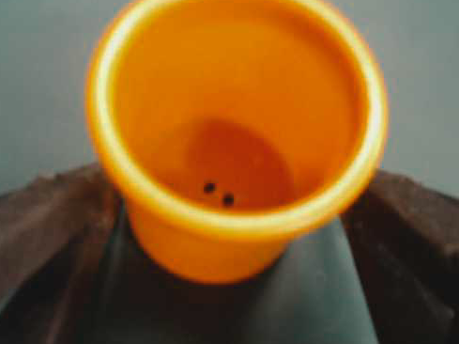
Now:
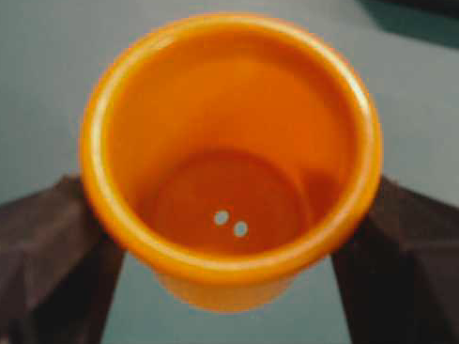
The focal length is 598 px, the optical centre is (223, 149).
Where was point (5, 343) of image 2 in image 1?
on the gripper
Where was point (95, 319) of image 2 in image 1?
on the gripper
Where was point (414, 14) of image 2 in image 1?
out of view
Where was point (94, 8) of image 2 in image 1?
out of view
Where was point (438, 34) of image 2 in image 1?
out of view
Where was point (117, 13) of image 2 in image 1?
out of view
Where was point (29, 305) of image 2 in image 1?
on the gripper
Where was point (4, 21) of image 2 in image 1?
out of view
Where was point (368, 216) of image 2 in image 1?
on the gripper
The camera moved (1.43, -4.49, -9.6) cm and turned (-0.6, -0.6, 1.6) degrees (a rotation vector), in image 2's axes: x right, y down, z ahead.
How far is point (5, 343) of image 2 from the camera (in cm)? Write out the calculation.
In image 1: it moves with the camera, so can't triangulate
Depth by eye ≈ 8.8 cm
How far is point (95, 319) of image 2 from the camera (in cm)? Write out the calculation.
In image 1: it moves with the camera, so can't triangulate
Depth by eye ≈ 12.9 cm
